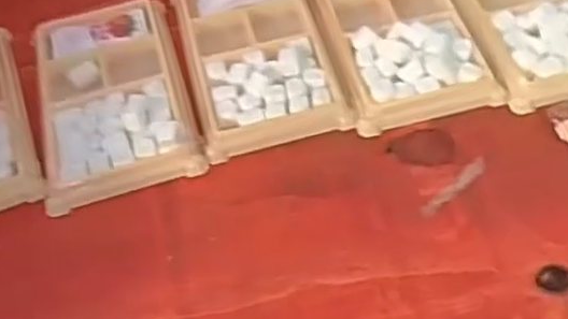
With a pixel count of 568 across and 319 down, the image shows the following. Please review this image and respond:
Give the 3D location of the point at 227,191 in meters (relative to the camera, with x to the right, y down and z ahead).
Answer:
(-0.028, 0.016, 0.373)

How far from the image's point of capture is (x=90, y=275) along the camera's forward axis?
351 millimetres

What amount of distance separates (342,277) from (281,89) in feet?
0.360

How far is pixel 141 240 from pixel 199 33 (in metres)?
0.130

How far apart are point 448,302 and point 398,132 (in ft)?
0.319

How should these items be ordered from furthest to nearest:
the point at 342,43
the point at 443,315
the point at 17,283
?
the point at 342,43 > the point at 17,283 > the point at 443,315

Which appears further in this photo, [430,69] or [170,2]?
[170,2]

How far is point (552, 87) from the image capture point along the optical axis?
1.246 feet

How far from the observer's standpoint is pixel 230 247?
0.354 metres

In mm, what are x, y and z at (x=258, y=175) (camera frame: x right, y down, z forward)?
(-13, 8, 377)

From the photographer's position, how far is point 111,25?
43.2cm

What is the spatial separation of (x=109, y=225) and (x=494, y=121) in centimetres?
20.0

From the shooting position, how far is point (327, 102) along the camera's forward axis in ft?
1.266

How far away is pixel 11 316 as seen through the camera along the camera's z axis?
1.124 feet

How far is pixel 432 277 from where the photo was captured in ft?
1.078

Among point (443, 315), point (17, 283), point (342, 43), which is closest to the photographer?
point (443, 315)

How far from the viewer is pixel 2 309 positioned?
34.4 centimetres

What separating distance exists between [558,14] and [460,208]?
0.423 feet

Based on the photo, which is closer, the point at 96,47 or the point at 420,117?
the point at 420,117

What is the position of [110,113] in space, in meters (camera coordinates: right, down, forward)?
(-0.091, -0.024, 0.391)

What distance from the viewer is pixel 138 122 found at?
38.4cm

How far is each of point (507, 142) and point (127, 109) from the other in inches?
7.71

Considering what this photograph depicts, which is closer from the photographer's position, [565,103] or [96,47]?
[565,103]
